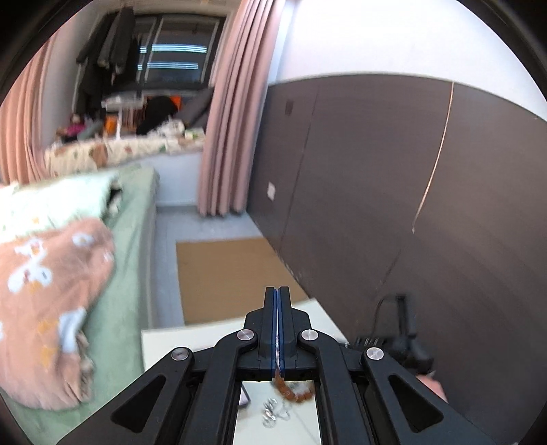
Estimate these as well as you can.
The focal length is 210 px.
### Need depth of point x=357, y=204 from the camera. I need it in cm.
Somewhere near 81.0 cm.

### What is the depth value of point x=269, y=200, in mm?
1499 mm.

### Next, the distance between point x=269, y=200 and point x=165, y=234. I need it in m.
Around 0.797 m, point to point.

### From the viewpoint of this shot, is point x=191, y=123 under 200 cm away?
yes

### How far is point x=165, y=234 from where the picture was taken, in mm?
Estimated at 1379 mm.

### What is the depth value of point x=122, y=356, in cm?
28.3 cm from the camera.

